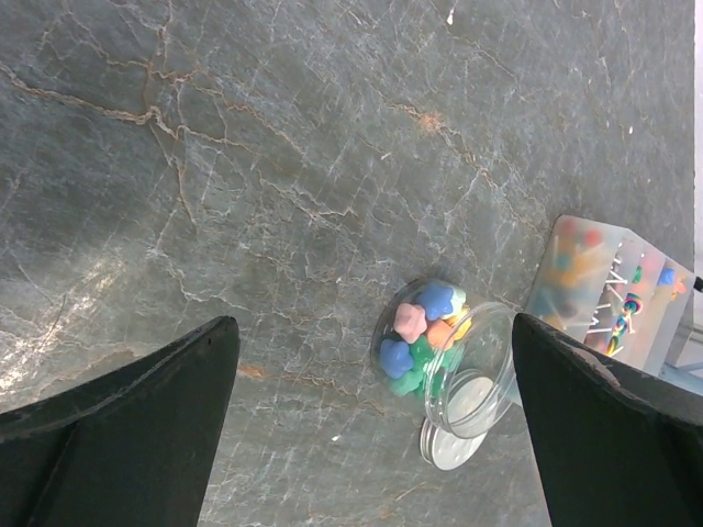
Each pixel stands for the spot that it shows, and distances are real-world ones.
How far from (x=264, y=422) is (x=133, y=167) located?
147 mm

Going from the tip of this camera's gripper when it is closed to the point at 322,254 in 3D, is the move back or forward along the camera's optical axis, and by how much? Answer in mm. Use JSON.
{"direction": "forward", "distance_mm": 100}

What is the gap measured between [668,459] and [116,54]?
0.191 metres

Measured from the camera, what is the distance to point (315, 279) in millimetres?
252

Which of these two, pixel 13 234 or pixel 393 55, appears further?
pixel 393 55

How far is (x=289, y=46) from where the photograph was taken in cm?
20.6

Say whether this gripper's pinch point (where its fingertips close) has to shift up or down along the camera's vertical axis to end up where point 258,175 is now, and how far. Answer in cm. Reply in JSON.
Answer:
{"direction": "up", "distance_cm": 5.8}

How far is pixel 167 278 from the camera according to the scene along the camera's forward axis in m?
0.202

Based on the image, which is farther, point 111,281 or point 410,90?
point 410,90

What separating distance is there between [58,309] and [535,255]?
34.2cm

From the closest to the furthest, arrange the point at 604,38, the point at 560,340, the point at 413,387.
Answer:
the point at 560,340, the point at 413,387, the point at 604,38

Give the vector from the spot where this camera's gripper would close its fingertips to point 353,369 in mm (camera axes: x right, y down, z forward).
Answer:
(-5, 46, 141)

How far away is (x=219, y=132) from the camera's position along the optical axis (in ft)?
0.647

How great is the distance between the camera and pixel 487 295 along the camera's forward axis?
0.364m

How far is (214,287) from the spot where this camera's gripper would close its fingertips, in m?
0.096

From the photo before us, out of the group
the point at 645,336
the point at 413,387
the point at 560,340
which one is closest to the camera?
the point at 560,340

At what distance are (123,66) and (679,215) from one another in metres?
0.693

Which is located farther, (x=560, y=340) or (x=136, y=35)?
(x=136, y=35)

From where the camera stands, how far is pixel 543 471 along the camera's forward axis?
0.384ft

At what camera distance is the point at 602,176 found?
43.5 centimetres

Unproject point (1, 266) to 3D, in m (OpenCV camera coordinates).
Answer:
(-0.117, 0.001, 0.165)

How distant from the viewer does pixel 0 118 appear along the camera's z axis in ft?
0.504

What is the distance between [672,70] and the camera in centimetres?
47.0

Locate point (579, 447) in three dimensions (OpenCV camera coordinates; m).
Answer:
(0.048, 0.038, 0.096)

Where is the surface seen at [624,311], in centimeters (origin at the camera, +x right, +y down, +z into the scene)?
(27.5, 4.8, 46.0)

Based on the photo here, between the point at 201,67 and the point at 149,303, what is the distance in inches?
3.80

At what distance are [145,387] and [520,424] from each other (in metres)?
0.458
